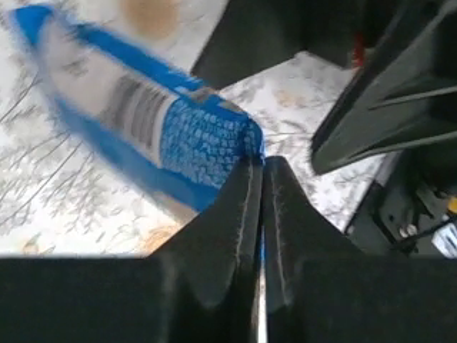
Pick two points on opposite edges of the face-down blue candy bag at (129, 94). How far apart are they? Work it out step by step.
Physical size ≈ 3.3 cm
Opposite edges: (92, 147), (155, 59)
Size in the image = √((155 − 92)² + (147 − 59)²) = 108 px
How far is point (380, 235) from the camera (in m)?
0.527
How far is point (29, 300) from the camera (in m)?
0.032
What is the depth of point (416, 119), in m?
0.270
